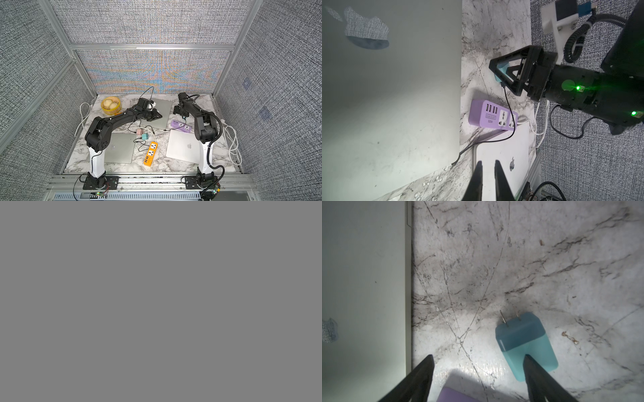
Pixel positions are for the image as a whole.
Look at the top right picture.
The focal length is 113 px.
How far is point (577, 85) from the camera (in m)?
0.145
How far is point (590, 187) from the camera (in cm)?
54.3
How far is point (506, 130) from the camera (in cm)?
30.9
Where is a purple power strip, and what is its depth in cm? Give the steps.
Position in the image: (489, 113)
Edge pixels: (491, 128), (495, 104)
Span in pixels = √((495 - 491)² + (128 - 104)²) = 24 px
Physical span ≈ 4.7 cm
Depth = focal length · physical span / span in pixels = 113 · 4.7 / 24 = 22.1 cm
